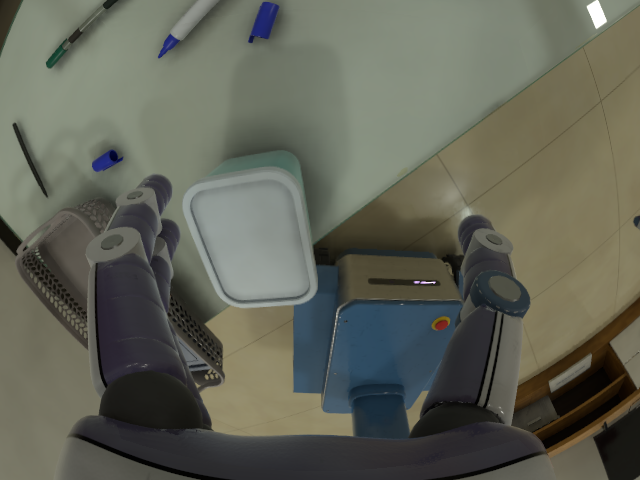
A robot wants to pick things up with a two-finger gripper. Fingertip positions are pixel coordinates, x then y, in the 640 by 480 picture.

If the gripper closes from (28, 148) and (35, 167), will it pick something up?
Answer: No

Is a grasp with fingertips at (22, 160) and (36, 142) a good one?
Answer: Yes

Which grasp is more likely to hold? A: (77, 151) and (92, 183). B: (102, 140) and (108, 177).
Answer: B

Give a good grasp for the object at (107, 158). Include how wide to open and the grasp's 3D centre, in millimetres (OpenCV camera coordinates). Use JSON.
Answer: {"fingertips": [[105, 142], [117, 172]], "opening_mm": 39, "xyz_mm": [-243, -96, 273]}

